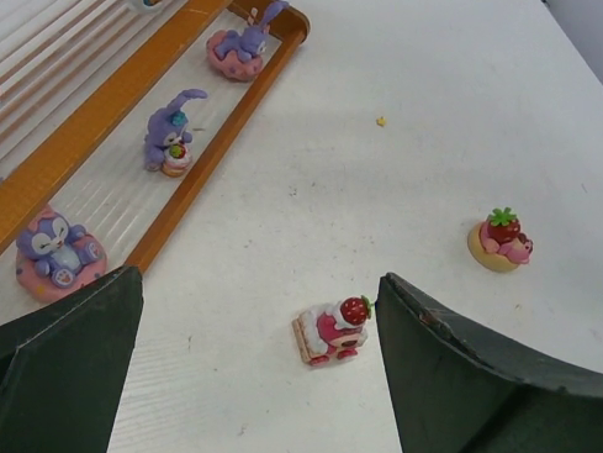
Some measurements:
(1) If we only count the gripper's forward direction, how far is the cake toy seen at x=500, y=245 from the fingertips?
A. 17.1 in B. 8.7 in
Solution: B. 8.7 in
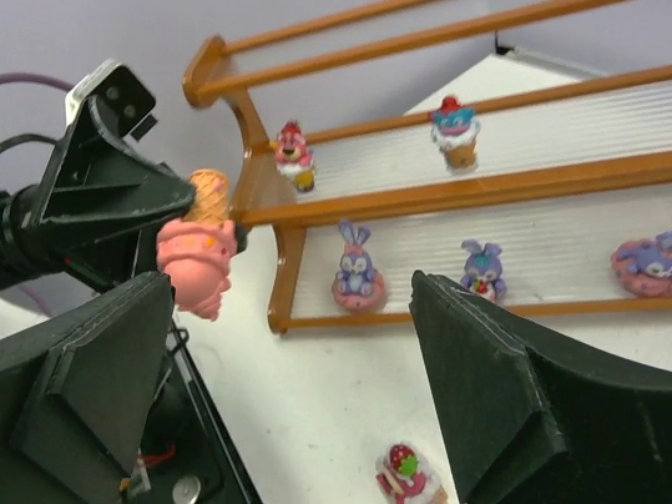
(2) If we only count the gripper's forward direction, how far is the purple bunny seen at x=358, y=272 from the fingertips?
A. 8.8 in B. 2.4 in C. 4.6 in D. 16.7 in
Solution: A. 8.8 in
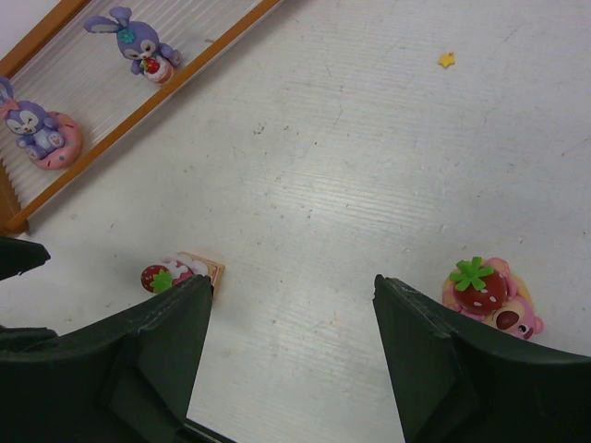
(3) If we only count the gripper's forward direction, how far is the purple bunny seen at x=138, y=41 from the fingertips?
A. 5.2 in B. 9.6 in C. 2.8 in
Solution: B. 9.6 in
